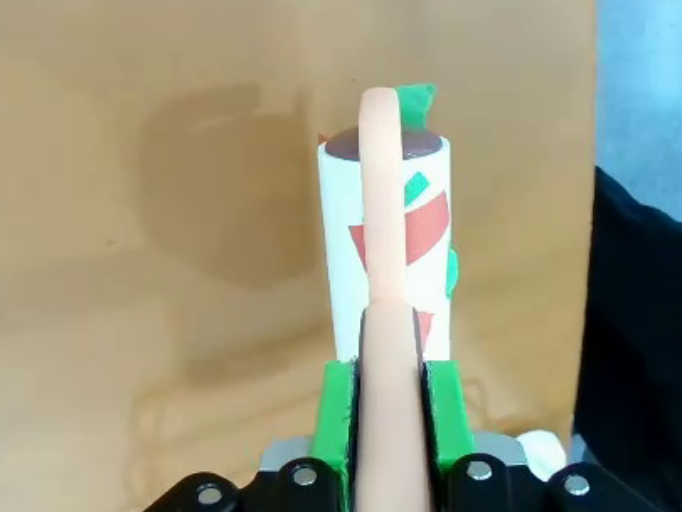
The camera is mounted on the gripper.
depth of pixel 7,416
(in inches) Number only. 9.7
depth of pixel 571,12
(in inches) Number only. 11.0
depth of pixel 187,118
(in inches) Number only. 9.2
depth of pixel 127,379
(in inches) Number only. 10.4
